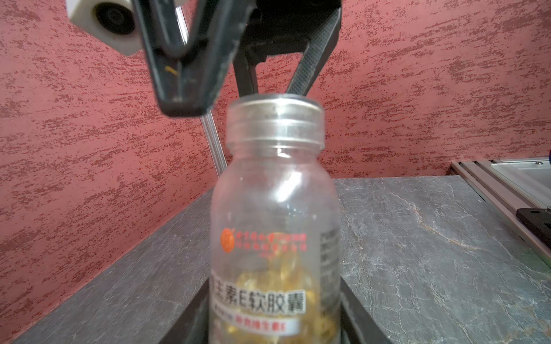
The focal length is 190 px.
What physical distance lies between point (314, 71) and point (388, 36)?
1.637ft

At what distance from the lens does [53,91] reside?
14.50 inches

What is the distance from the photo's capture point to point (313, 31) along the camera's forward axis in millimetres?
103

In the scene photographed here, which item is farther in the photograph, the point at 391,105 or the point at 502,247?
the point at 391,105

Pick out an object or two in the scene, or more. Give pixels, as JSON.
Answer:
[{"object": "clear bottle", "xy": [275, 193]}]

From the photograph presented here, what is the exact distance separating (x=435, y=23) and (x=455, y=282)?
1.572 feet

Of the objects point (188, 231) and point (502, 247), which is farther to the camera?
point (188, 231)

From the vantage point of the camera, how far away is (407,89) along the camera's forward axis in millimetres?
478

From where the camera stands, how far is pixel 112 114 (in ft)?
1.497

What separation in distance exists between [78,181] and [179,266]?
0.268 meters

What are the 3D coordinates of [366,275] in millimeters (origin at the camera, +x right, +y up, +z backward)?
(132, -139, -274)

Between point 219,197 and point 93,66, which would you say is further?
point 93,66

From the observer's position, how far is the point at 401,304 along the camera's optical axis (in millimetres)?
232

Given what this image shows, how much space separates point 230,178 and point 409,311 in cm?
27.8

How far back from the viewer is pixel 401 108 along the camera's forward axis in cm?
49.7

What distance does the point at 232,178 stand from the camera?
6.5 cm

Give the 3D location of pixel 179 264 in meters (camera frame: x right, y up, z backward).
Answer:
(-0.184, -0.171, -0.379)

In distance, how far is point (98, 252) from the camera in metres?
0.425
